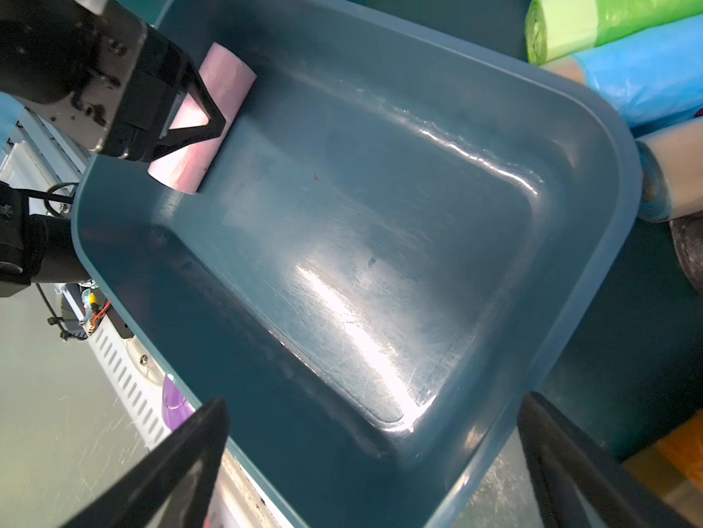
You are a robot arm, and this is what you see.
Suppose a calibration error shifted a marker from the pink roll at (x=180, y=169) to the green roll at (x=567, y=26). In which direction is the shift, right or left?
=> Right.
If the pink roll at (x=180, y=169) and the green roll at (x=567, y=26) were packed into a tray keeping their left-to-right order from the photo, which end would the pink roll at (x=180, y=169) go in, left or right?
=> Left.
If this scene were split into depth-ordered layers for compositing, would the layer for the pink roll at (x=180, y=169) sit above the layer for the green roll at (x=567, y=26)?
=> No.
